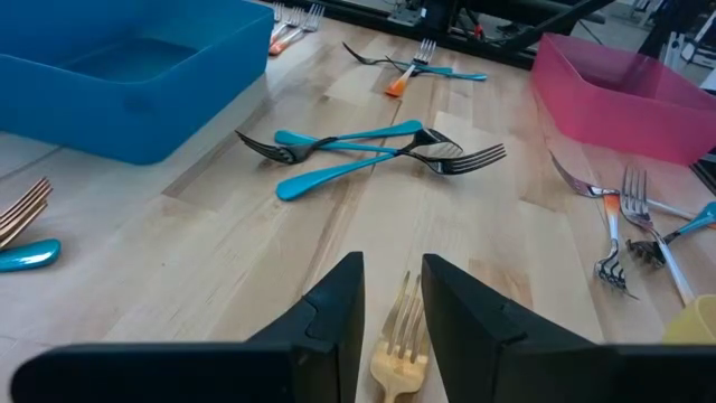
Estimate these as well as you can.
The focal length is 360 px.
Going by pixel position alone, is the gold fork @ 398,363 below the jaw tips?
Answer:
Yes.
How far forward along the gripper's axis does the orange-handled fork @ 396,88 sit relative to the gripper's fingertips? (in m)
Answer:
0.386 meters from the fingertips.
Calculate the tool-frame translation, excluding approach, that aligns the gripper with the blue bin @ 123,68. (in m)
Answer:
The alignment correction needed for the blue bin @ 123,68 in the gripper frame is 0.266 meters to the left and 0.061 meters up.
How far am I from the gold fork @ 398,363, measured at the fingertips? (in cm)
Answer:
About 9.6 centimeters from the gold fork @ 398,363.
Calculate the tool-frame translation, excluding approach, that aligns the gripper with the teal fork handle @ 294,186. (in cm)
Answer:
The in-plane displacement from the gripper axis to the teal fork handle @ 294,186 amounts to 6.1 centimeters to the left and 2.5 centimeters down.
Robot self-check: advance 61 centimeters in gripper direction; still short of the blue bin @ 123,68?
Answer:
No.
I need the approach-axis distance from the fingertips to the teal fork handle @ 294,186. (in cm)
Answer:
Around 16.6 centimeters to go.
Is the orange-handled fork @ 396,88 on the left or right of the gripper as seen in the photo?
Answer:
Looks like right.
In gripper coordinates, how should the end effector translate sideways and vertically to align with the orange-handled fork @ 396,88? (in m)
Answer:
Move 0.033 meters to the right and 0.037 meters up.
